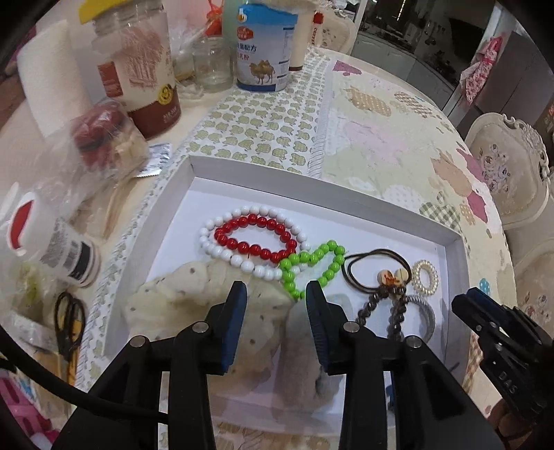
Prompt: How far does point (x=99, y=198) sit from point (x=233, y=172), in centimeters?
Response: 16.3 cm

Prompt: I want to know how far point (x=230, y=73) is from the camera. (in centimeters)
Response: Somewhere near 31.3 cm.

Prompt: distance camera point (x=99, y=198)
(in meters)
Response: Roughly 0.177 m.

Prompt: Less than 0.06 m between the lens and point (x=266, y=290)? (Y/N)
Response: N.

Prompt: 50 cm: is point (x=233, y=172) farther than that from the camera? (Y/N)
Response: N.

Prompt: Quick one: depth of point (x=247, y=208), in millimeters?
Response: 201 mm from the camera.

